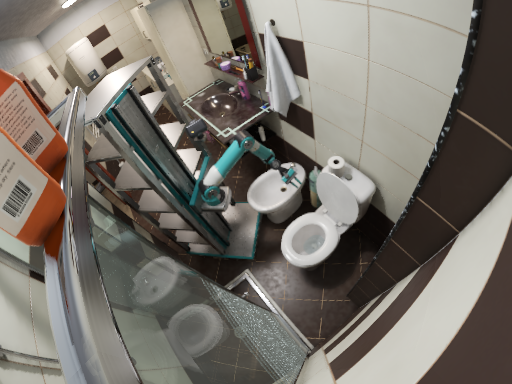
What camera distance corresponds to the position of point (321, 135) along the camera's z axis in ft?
5.013

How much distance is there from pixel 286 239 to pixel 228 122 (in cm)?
100.1

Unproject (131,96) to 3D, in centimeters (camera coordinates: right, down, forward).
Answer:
(-57.1, -43.8, 91.3)

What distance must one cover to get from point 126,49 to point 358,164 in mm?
4065

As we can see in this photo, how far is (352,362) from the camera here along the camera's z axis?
335mm

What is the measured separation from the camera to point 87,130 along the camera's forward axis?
2658 millimetres

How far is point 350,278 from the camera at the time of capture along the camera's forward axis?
1.717 m

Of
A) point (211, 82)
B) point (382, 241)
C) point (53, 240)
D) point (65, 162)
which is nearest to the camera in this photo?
point (53, 240)

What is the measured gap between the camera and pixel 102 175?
45.11 inches

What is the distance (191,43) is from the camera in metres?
2.014

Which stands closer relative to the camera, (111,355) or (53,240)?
(111,355)

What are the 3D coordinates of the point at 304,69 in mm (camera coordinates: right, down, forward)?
(278, -701, 1201)

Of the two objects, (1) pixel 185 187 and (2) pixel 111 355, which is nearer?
(2) pixel 111 355

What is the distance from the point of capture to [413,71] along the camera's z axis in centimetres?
66.6

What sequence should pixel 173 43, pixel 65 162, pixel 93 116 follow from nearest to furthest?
1. pixel 65 162
2. pixel 93 116
3. pixel 173 43

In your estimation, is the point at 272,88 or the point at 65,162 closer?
the point at 65,162

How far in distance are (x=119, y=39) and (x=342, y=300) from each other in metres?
4.732

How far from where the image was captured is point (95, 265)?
171 millimetres

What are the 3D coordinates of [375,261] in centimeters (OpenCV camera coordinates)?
(48.7, 28.3, 84.4)

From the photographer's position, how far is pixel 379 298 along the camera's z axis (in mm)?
912

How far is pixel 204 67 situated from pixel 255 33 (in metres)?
1.179

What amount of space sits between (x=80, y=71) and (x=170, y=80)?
5.323 ft

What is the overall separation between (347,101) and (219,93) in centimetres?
139.6
